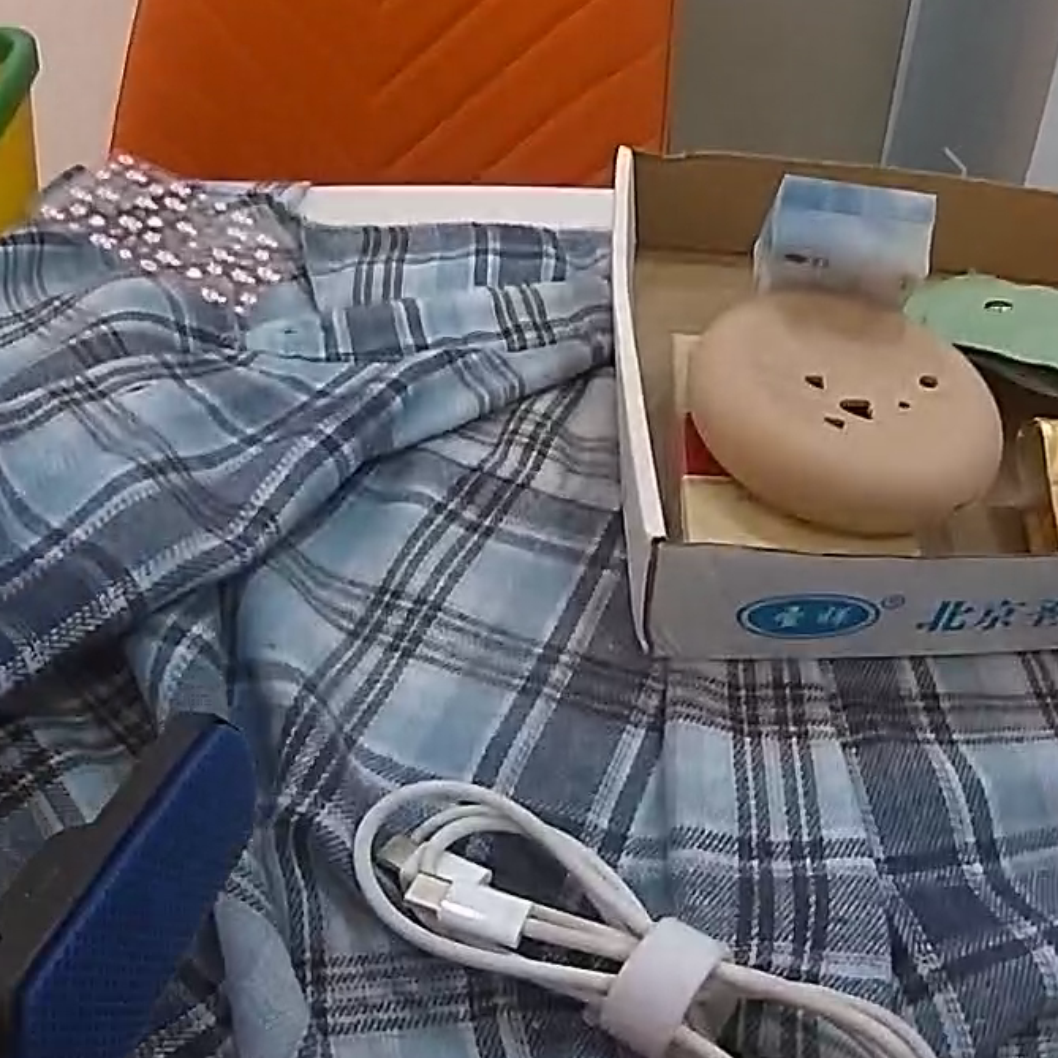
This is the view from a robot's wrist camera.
Operator: Would a ruler show the round tan cushion at pixel x=837, y=410 as wider than 200 mm? Yes or no?
Robot: no
Operator: Which is closest to the camera between the round tan cushion at pixel x=837, y=410 and the cardboard box at pixel x=688, y=217?
Robot: That's the round tan cushion.
Operator: How far from the round tan cushion at pixel x=837, y=410 is the cardboard box at pixel x=688, y=217? I need it in mm. No need to be exact.
Robot: 137 mm
